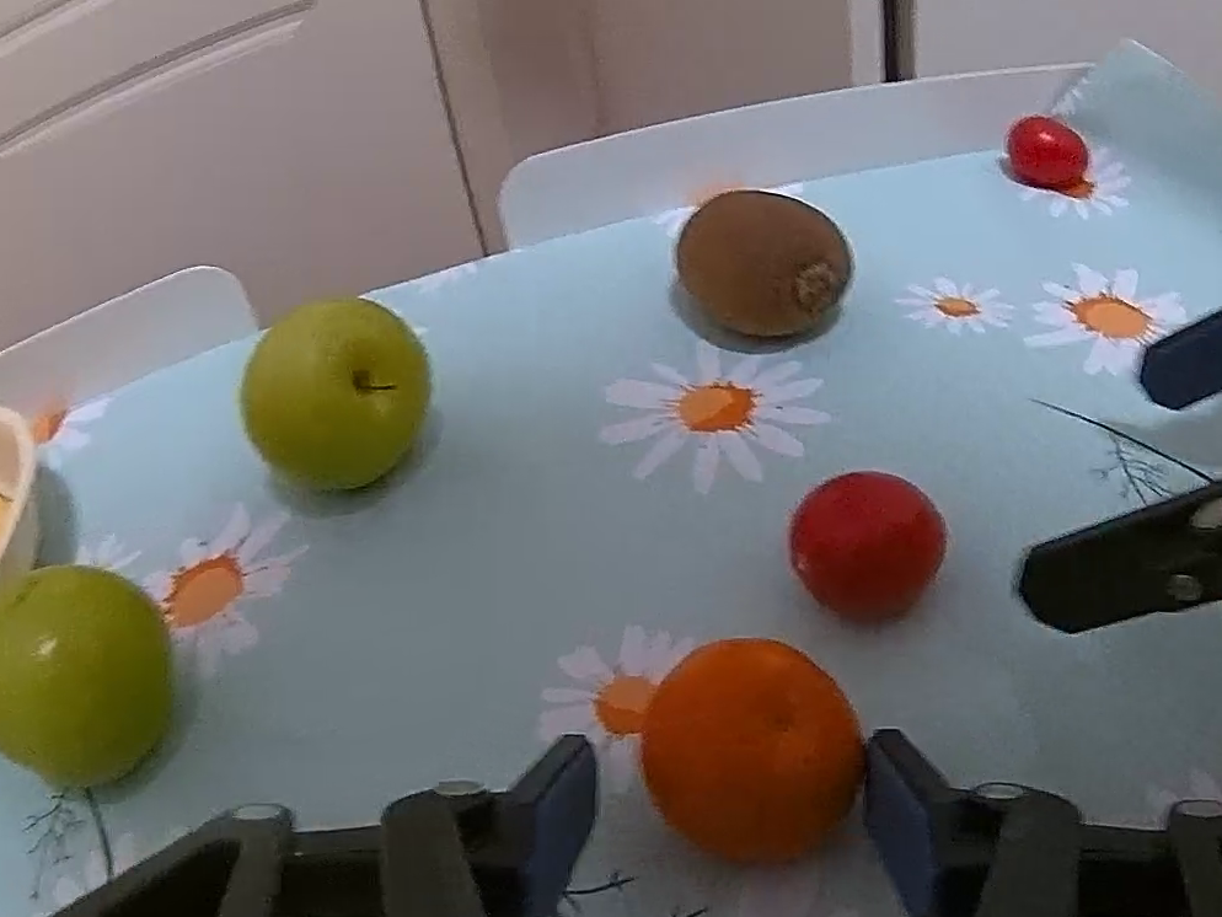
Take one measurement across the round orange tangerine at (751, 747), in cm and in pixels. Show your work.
True size ≈ 3.7 cm
Endpoints: (751, 639), (751, 862)
Size in pixels = 862 - 639 = 223 px
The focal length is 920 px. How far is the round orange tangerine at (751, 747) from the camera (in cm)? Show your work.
Distance from the camera = focal length · true size / size in pixels = 920 · 3.7 / 223 = 15.3 cm
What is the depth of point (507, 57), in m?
1.013
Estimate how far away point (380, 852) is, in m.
0.092
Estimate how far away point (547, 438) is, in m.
0.252
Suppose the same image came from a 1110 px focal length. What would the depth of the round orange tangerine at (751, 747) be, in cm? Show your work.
Distance from the camera = focal length · true size / size in pixels = 1110 · 3.7 / 223 = 18.4 cm
